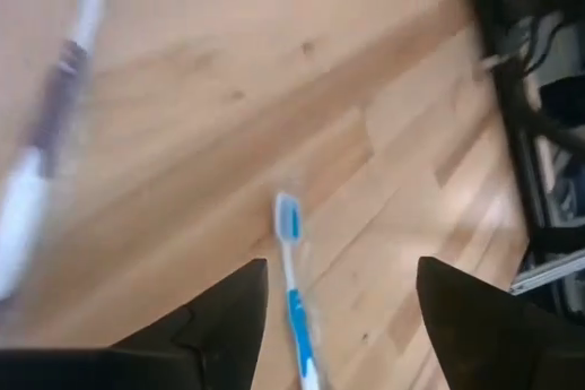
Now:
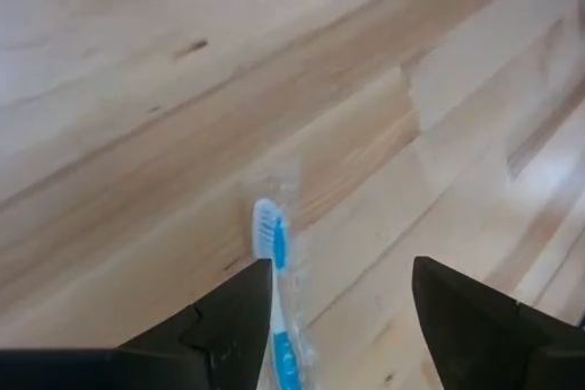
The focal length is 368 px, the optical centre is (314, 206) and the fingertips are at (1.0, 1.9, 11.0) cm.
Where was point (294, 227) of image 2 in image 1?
[302, 211]
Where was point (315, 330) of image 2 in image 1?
[314, 293]
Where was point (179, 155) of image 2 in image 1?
[230, 162]
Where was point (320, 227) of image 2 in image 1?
[316, 215]
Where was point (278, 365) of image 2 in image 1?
[292, 312]
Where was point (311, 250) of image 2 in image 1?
[311, 230]
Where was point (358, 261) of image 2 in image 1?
[339, 243]
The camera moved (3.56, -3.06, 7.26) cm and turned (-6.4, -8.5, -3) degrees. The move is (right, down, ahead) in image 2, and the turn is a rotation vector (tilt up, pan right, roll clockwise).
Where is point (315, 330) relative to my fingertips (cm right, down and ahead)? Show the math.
Same point in image 1: (314, 293)
Lens distortion: small
Without the rotation = (314, 293) rotated by (6.4, 8.5, 3) degrees = (365, 252)
Parallax in y = 252 − 330 = -78 px
Pixels from centre = 252 − 206 = 46 px
Depth = (focal length × move down − pixels from centre × move ahead) ÷ parallax = (368 × (-3.06) − 46 × 7.26) ÷ (-78) = (-1126.08 − 333.96) ÷ (-78) = -1460.04 ÷ (-78) = 18.7 cm
Right of the camera = (x − centre x) × depth ÷ focal length = (315 − 314) × 18.7 ÷ 368 = 0.1 cm
Down from the camera = (y − centre y) × depth ÷ focal length = (330 − 206) × 18.7 ÷ 368 = 6.3 cm
From the fingertips = (right, down, depth) − fingertips = (0.1, 6.3, 18.7) − (1.0, 1.9, 11.0) = (-0.9, 4.4, 7.7) cm
Between the fingers? no
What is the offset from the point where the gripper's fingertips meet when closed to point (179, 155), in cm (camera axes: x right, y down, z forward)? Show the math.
Same point in image 1: (230, 162)
Lens distortion: small
Without the rotation = (230, 162) rotated by (6.4, 8.5, 3) degrees = (288, 118)
Parallax in x = 288 − 179 = 109 px
Pixels from centre = 288 − 314 = -26 px
Depth = (focal length × move right − pixels from centre × move ahead) ÷ parallax = (368 × 3.56 − (-26) × 7.26) ÷ 109 = (1310.08 − (-188.76)) ÷ 109 = 1498.84 ÷ 109 = 13.8 cm
Right of the camera = (x − centre x) × depth ÷ focal length = (179 − 314) × 13.8 ÷ 368 = -5.1 cm
Down from the camera = (y − centre y) × depth ÷ focal length = (155 − 206) × 13.8 ÷ 368 = -1.9 cm
From the fingertips = (right, down, depth) − fingertips = (-5.1, -1.9, 13.8) − (1.0, 1.9, 11.0) = (-6.1, -3.8, 2.8) cm
Between the fingers? no
